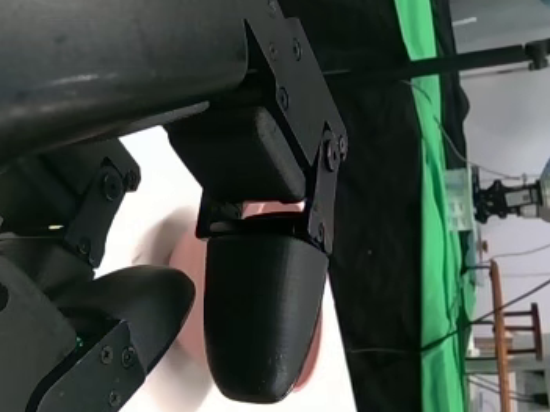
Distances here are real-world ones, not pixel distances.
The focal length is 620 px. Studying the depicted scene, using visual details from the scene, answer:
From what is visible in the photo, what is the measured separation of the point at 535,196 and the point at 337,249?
579mm

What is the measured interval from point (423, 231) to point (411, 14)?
0.336 metres

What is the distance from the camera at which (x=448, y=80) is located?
1261 mm

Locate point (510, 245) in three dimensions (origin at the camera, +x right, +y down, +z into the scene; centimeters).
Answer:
(79.1, 13.4, 210.5)

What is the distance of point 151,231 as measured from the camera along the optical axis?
1.132 ft

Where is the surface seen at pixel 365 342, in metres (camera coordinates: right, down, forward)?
(0.165, 0.250, 1.127)

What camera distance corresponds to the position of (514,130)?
82.64 inches

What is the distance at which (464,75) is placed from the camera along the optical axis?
82.56 inches

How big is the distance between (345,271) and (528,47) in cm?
45.6

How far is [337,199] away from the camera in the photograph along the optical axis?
1043 mm

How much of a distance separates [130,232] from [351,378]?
0.917 meters

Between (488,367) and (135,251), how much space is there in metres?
1.417

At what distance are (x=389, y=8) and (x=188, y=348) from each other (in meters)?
0.704

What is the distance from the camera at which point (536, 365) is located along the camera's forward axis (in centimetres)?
173.6

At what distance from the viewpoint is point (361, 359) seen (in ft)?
3.742

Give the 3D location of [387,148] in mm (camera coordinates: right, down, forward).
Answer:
(177, -90, 991)

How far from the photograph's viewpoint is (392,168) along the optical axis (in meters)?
1.000

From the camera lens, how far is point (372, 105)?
977 mm
